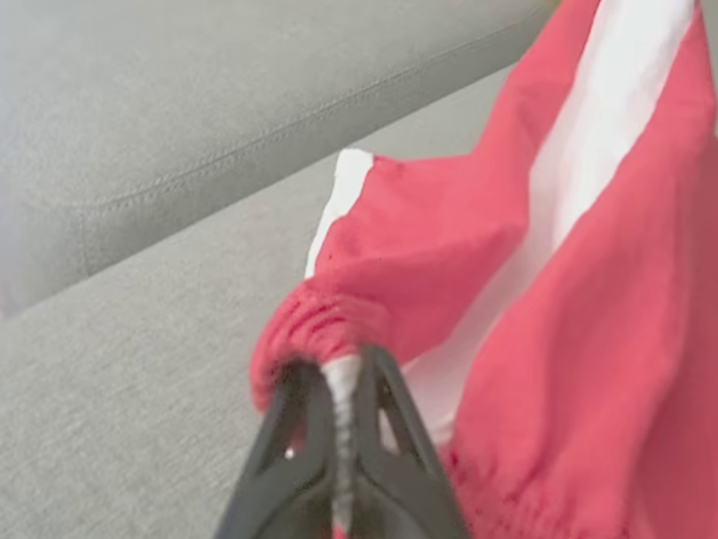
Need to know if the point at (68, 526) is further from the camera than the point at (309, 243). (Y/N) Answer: N.
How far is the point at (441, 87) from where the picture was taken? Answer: 62.4 cm.
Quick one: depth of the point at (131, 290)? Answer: 33.2 cm.
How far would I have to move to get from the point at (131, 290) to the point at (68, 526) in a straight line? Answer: 13.8 cm.
